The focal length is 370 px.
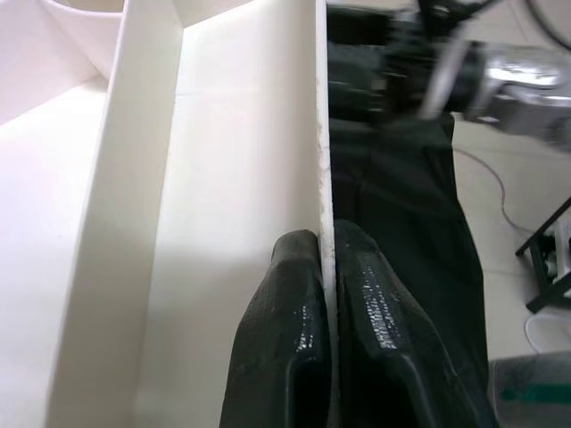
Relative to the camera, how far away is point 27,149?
212mm

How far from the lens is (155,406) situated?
13.5 centimetres

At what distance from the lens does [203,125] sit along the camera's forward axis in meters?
0.18

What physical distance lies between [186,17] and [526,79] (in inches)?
8.81

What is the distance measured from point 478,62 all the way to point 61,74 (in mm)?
268

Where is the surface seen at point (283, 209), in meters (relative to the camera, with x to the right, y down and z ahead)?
(-0.001, -0.002, 0.151)

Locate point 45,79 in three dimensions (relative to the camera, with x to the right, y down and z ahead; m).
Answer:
(-0.143, -0.080, 0.215)

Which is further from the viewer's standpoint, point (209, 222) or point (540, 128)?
point (540, 128)

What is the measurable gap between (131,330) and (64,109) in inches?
6.18

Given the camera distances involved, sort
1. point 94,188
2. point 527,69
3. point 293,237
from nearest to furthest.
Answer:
point 293,237
point 94,188
point 527,69

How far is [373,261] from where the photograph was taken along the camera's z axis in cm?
7.1

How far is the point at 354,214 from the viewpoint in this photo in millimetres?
309

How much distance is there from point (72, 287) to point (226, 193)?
75 mm

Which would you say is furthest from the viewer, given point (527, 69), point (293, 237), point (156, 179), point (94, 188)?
point (527, 69)

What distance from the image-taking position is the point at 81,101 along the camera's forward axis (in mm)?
223

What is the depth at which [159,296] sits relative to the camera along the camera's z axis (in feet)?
0.49

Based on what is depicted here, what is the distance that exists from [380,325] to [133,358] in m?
0.11

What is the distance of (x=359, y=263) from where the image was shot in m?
0.07

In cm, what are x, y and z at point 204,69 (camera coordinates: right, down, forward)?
(-4.5, -8.0, 20.1)

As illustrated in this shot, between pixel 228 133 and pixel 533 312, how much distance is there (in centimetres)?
124.2

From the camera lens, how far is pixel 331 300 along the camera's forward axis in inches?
2.89

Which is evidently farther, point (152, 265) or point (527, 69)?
point (527, 69)

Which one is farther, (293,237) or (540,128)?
(540,128)
